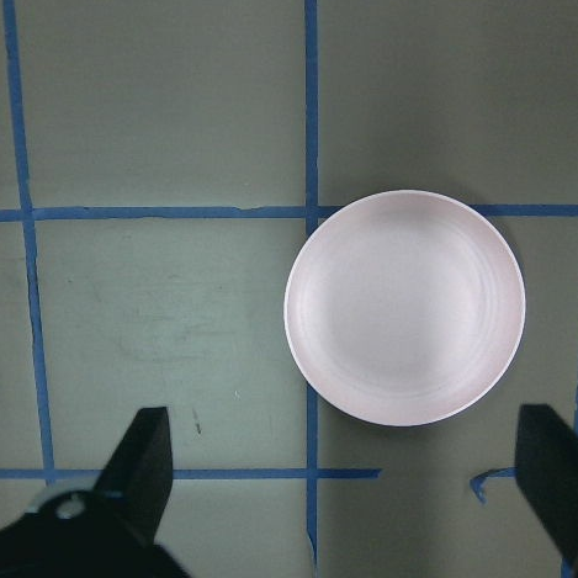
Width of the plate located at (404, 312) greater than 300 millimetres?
no
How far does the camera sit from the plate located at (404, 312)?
The range from the camera to the plate located at (404, 312) is 49.5 centimetres.
